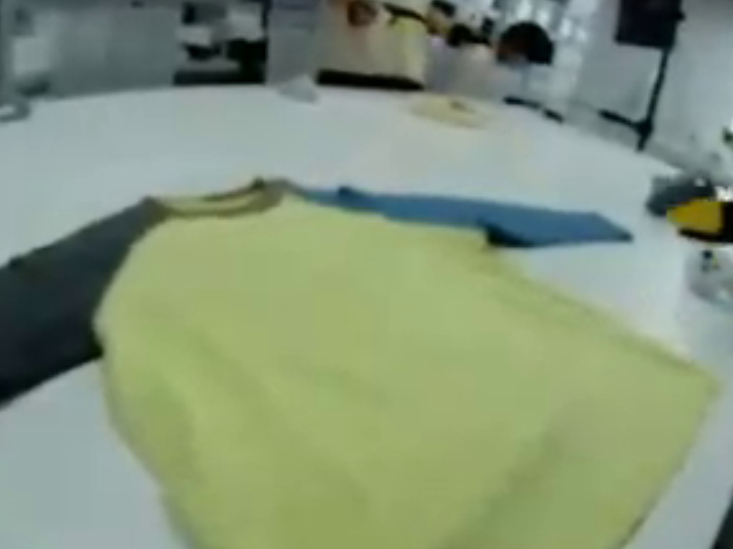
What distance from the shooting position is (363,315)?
342 mm

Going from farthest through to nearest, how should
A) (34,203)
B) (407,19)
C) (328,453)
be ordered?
1. (407,19)
2. (34,203)
3. (328,453)

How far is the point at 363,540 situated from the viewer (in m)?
0.188

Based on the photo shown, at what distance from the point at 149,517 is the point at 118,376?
0.086 metres

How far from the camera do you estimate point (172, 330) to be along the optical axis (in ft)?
0.951

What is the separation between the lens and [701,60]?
453.5 cm

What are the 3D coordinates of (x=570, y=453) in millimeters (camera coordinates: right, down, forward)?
(106, 90, 255)

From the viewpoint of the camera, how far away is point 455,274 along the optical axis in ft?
1.399

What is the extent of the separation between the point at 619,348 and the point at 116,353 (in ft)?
1.102

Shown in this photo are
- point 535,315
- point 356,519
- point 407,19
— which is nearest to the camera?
point 356,519

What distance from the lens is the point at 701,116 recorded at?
464.5 centimetres

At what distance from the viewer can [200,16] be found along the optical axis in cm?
265.1

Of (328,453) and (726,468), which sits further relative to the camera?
(726,468)

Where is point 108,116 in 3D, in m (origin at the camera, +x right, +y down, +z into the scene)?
(-0.428, -0.280, 0.815)

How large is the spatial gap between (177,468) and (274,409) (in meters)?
0.057

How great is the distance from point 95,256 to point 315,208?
0.206 m

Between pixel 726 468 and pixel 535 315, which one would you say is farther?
pixel 535 315

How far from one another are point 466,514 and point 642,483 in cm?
10.9

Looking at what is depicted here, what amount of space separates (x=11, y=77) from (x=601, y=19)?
16.372 feet

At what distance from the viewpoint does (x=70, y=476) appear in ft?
0.634

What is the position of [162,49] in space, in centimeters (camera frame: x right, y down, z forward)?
(-74.8, -85.6, 179.6)

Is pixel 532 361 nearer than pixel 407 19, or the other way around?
pixel 532 361

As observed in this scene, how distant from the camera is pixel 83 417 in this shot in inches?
8.87
